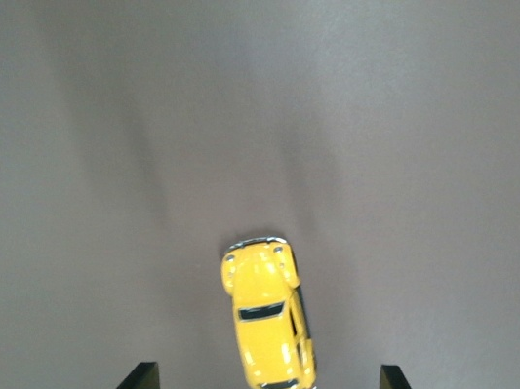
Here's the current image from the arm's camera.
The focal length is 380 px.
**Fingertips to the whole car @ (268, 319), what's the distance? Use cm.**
5.9 centimeters

